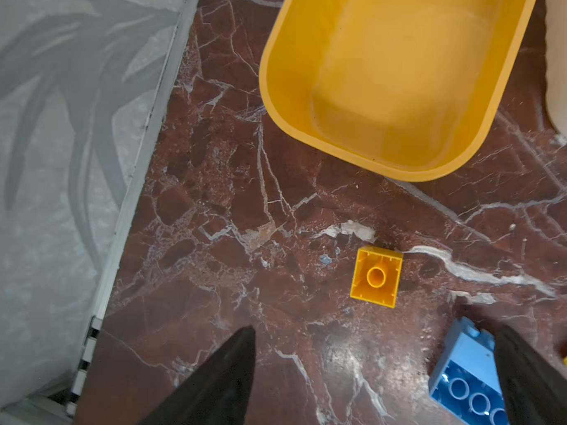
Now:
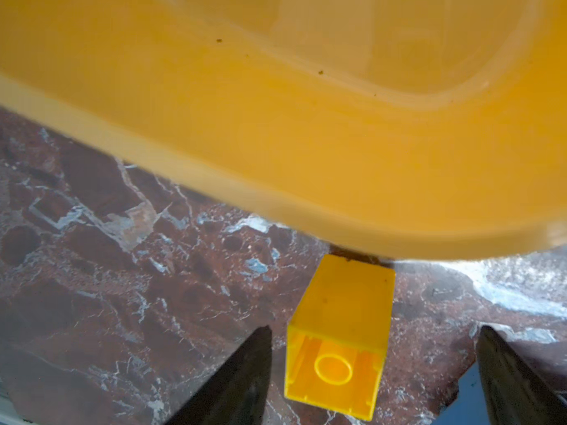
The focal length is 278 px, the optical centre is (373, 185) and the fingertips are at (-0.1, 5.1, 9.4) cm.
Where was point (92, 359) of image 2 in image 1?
[179, 351]
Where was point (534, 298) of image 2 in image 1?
[477, 271]
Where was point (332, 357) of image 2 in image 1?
[376, 268]
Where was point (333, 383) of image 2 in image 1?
[375, 286]
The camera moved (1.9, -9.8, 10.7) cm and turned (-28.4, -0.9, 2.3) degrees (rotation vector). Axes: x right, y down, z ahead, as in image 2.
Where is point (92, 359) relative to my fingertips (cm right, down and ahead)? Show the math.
Match in image 1: (179, 351)
Lens distortion: small
Without the rotation = (179, 351) rotated by (28.4, 0.9, -2.3) degrees = (216, 202)
Disparity in y = 202 - 359 = -157 px
Pixels from centre = 202 - 185 = 17 px
Depth = (focal length * move down - pixels from centre * move ahead) / disparity = (278 * (-9.8) - 17 * 10.7) / (-157) = (-2724.4 - 181.9) / (-157) = -2906.3 / (-157) = 18.5 cm
Right of the camera ~ -18.8 cm
Down from the camera ~ 10.9 cm
Offset = (right, down, depth) - fingertips = (-18.8, 10.9, 18.5) - (-0.1, 5.1, 9.4) = (-18.7, 5.8, 9.1) cm
Between the fingers? no
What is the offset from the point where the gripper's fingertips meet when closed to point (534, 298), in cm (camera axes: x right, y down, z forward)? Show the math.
Match in image 1: (477, 271)
Lens distortion: small
Without the rotation = (477, 271) rotated by (28.4, 0.9, -2.3) degrees = (480, 126)
Disparity in y = 126 - 298 = -172 px
Pixels from centre = 126 - 185 = -59 px
Depth = (focal length * move down - pixels from centre * move ahead) / disparity = (278 * (-9.8) - (-59) * 10.7) / (-172) = (-2724.4 - (-631.3)) / (-172) = -2093.1 / (-172) = 12.2 cm
Right of the camera ~ 7.1 cm
Down from the camera ~ 4.6 cm
Offset = (right, down, depth) - fingertips = (7.1, 4.6, 12.2) - (-0.1, 5.1, 9.4) = (7.2, -0.5, 2.8) cm
Between the fingers? no
